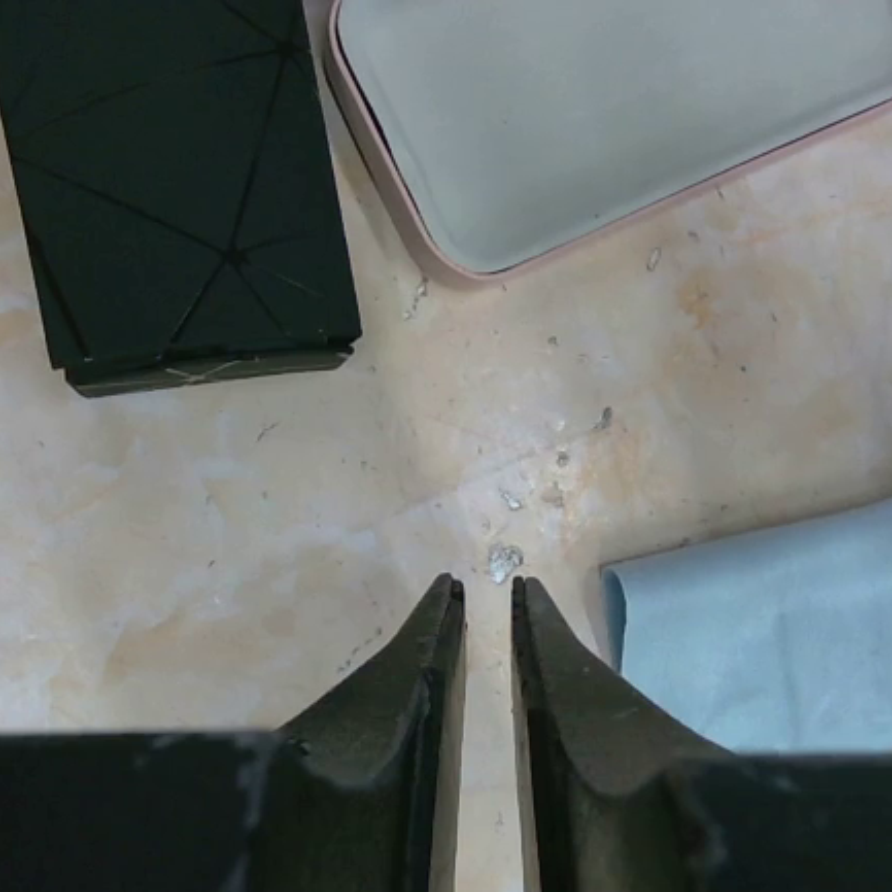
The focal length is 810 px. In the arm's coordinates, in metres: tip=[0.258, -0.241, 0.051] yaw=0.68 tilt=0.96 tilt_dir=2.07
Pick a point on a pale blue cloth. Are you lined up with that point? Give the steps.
Pale blue cloth: at (833, 633)
Spot straight below the gripper: (448, 589)
Gap right in the picture ~ 0.104 m
Gap up in the picture ~ -0.013 m
Picture right, in the arm's axes = (cos(yaw), sin(yaw)) = (cos(0.68), sin(0.68)) = (0.778, 0.629)
Picture up, in the arm's axes = (-sin(yaw), cos(yaw)) = (-0.629, 0.778)
Move = gap right * picture right + gap up * picture up = 0.104 * (0.778, 0.629) + (-0.013) * (-0.629, 0.778) = (0.089, 0.055) m
New position = tip + move = (0.258, -0.241) + (0.089, 0.055) = (0.347, -0.186) m
Distance to move = sqrt(0.089**2 + 0.055**2) = 0.105 m
Lined up (within 0.02 m)? 0.105 >= 0.02, so no
